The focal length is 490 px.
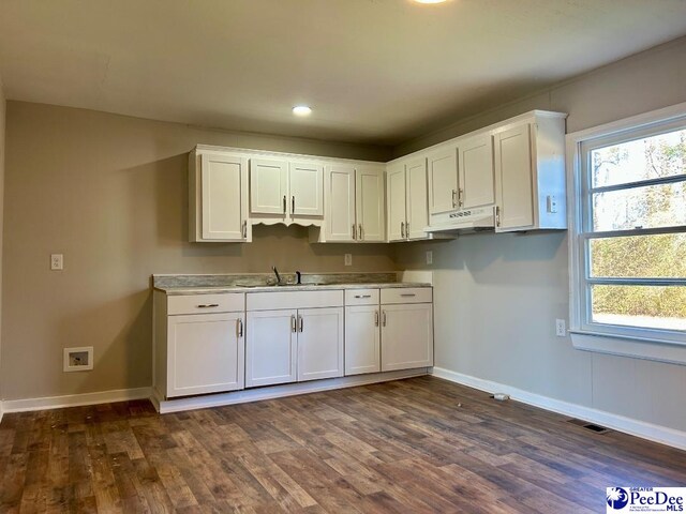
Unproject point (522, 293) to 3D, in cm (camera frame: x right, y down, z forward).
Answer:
(138, 29, 380)

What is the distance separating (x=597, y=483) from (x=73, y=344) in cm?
369

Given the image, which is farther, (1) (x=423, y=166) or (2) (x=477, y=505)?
(1) (x=423, y=166)

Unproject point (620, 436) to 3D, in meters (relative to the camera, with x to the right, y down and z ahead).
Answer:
(1.70, 1.10, 3.02)

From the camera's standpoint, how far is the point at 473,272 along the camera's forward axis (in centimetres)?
428

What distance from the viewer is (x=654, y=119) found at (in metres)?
2.92

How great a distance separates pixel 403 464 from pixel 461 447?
0.43 meters

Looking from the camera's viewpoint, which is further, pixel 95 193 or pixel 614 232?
pixel 95 193

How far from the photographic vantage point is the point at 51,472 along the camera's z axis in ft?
8.39

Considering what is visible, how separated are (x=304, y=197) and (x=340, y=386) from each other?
1.71 metres

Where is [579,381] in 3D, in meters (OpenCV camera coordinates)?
(1.62, 0.85, 3.38)

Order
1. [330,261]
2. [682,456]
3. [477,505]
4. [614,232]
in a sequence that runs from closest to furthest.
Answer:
[477,505] < [682,456] < [614,232] < [330,261]

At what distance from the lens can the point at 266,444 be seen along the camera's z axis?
296 cm

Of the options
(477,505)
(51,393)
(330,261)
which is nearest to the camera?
(477,505)

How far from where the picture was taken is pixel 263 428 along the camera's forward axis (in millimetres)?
3268

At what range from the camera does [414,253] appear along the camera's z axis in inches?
199

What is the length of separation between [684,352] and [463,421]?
4.50 ft

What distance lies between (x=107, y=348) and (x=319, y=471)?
91.3 inches

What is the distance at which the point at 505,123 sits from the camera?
139 inches

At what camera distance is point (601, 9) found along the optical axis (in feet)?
8.17

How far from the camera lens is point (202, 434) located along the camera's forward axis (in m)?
3.17

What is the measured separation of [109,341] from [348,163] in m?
2.61
